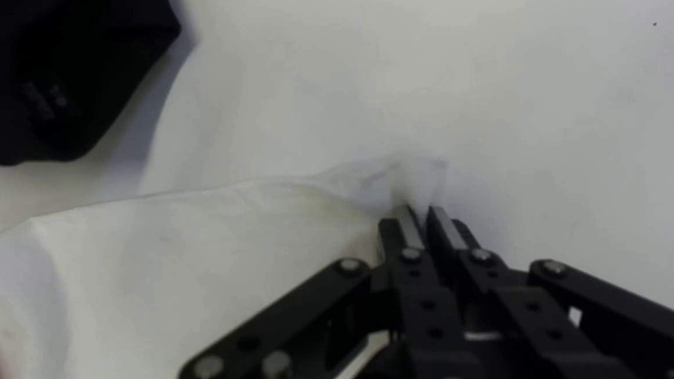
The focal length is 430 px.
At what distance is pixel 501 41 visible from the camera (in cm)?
16.8

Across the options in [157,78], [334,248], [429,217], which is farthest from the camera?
[157,78]

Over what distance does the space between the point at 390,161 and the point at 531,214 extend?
61mm

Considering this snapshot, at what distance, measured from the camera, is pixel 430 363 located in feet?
0.249

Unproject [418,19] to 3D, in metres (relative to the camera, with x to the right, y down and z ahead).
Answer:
(0.034, -0.071, 0.177)

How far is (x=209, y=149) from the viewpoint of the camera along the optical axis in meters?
0.210

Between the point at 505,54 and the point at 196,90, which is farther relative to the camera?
the point at 196,90

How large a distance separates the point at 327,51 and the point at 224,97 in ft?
0.181

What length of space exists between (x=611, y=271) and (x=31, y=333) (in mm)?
281

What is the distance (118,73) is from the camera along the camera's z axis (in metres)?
0.193

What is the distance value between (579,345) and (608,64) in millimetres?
122

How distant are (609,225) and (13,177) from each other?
0.302m

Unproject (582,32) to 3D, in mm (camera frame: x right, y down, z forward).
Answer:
(93, -59, 160)

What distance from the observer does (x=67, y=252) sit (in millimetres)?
220

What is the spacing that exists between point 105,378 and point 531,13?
27.2cm

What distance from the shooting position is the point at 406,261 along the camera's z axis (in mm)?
121

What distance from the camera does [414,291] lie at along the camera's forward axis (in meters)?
0.101

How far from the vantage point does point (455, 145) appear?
177mm

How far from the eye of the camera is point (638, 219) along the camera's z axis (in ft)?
0.532

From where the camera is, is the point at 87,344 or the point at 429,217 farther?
the point at 87,344

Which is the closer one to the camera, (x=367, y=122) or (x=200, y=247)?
(x=367, y=122)

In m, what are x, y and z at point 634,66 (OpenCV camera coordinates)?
(0.110, -0.045, 0.156)

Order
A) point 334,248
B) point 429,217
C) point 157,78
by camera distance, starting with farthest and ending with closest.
point 157,78 → point 334,248 → point 429,217
